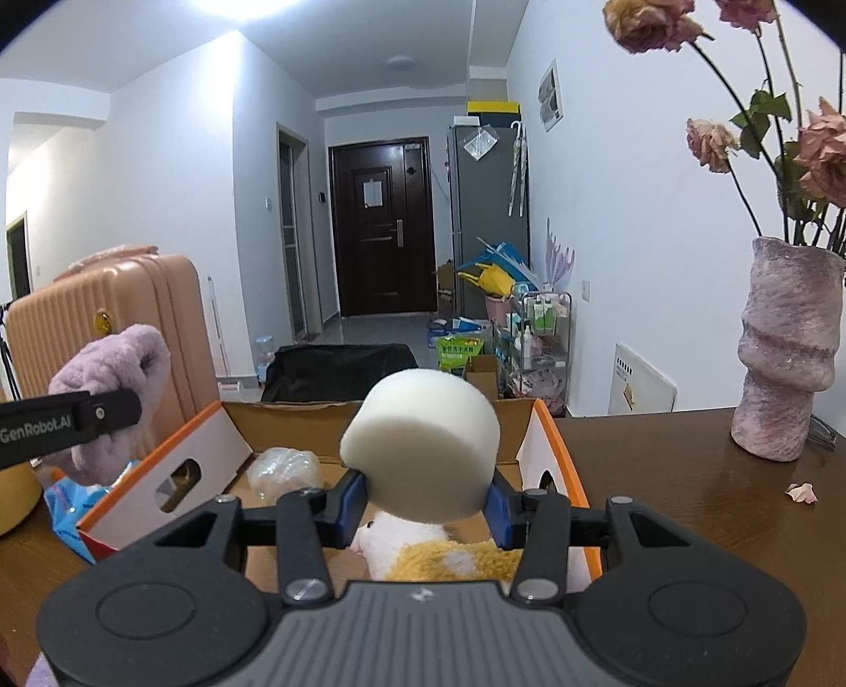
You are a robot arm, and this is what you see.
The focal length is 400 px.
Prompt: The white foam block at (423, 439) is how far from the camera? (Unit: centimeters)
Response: 11.6 cm or so.

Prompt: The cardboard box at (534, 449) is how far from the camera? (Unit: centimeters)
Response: 32.3 cm or so.

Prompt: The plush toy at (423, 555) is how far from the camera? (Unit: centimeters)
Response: 19.8 cm or so.

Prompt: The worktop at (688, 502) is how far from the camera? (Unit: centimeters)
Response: 28.5 cm or so.

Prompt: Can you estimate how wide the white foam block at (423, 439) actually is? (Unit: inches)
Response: roughly 1.9 in

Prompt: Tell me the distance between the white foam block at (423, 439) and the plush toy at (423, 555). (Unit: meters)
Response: I'd say 0.112 m.

